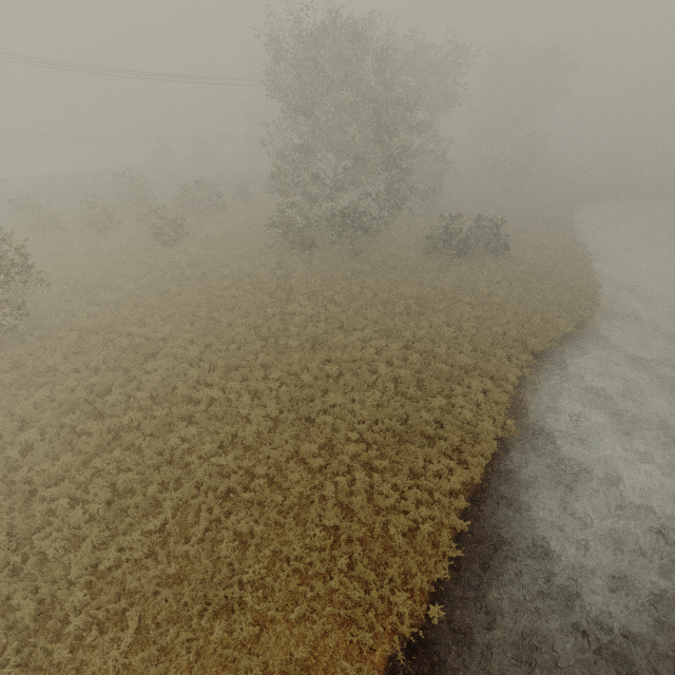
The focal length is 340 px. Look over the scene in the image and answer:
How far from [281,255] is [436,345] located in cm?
1442

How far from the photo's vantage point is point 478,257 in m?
28.5

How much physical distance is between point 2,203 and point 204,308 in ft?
92.7

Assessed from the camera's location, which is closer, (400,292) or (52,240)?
(400,292)

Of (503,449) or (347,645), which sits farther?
(503,449)

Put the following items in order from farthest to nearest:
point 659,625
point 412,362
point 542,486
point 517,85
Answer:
point 517,85, point 412,362, point 542,486, point 659,625

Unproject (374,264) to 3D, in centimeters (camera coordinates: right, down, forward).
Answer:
(288, -564, 2595)

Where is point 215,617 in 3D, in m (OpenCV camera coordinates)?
(-3.24, 7.45, 8.98)

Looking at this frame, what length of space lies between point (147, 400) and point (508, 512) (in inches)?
575

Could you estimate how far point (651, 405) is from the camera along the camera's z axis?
16.7m

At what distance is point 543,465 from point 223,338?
51.7ft

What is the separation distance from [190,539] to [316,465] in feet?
15.0

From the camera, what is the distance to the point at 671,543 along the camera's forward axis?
11.4 m

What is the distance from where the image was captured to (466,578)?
10117mm

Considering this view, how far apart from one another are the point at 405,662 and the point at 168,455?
9697mm

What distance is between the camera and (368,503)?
11641mm

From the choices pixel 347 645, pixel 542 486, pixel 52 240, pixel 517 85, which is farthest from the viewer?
pixel 517 85

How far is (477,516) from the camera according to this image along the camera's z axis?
11609 millimetres

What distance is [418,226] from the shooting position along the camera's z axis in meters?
33.6

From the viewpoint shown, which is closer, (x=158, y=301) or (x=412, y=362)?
(x=412, y=362)
